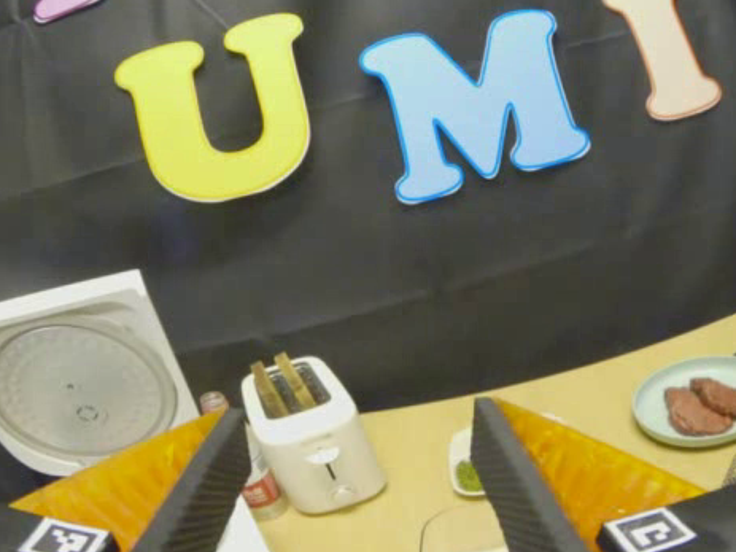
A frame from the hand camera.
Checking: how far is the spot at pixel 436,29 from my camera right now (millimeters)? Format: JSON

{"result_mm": 791}

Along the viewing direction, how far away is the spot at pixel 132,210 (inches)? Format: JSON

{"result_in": 33.7}

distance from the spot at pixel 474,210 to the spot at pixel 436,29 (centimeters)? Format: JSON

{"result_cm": 37.5}

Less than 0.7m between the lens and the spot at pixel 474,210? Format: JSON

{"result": false}

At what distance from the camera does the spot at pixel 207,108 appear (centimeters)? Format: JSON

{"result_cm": 82.8}

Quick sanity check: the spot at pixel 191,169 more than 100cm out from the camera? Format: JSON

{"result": false}

